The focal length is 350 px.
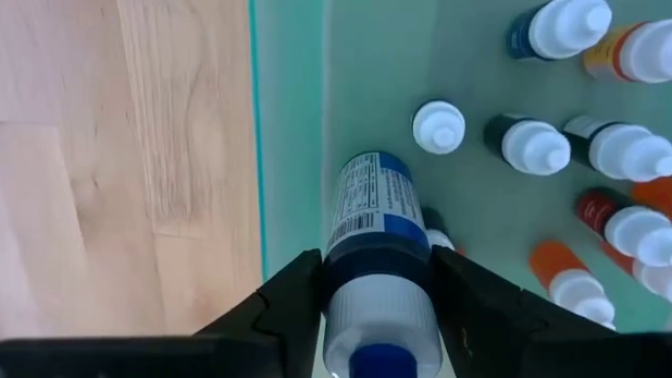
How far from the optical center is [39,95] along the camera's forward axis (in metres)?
0.181

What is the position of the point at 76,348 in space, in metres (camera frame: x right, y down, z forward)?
(-0.026, 0.016, 0.035)

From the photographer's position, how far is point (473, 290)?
7.4 cm

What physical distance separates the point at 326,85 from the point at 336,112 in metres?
0.013

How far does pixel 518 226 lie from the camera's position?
163mm

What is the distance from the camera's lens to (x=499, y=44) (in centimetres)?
14.0

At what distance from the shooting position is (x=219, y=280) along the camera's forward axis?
202mm

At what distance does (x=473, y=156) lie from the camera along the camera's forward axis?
0.156m

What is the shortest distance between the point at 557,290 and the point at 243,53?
164 millimetres

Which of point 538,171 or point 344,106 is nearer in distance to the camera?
point 538,171

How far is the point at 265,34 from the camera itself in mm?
153

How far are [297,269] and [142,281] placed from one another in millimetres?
168

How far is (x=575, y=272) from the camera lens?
0.135 meters

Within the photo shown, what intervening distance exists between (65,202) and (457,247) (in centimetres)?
21.7

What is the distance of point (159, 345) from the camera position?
35 mm

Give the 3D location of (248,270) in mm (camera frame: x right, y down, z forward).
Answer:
(-49, 45, 196)

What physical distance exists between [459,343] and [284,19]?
13.8 centimetres

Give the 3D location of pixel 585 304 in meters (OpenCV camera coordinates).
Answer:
(0.092, 0.043, 0.127)

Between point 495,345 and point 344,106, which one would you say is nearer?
point 495,345

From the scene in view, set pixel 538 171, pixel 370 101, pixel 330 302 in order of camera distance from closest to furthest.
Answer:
1. pixel 330 302
2. pixel 538 171
3. pixel 370 101

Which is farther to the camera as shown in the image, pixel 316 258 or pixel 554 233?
pixel 554 233

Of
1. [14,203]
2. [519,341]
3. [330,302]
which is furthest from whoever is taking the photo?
[14,203]

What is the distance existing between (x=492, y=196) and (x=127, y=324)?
23.2 cm
